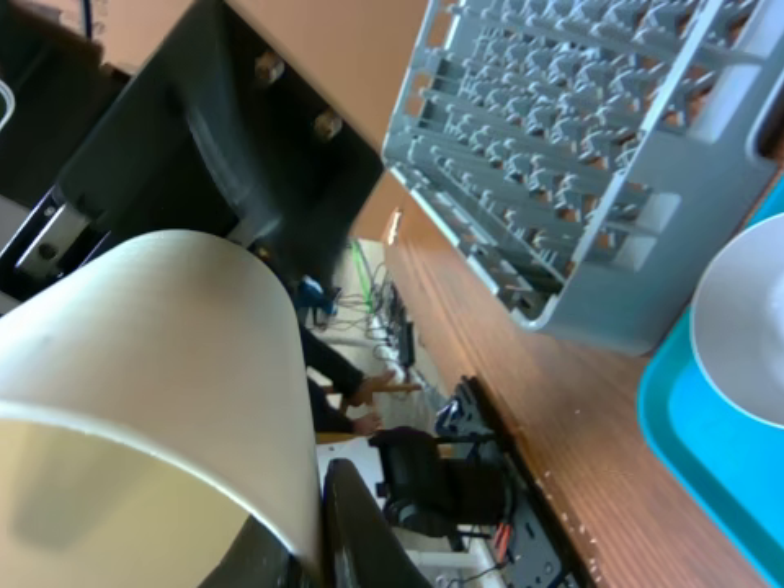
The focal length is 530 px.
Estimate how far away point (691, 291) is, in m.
0.388
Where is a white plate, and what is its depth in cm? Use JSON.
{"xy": [768, 299], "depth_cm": 32.7}
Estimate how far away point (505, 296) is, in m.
0.448
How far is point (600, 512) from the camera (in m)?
0.432
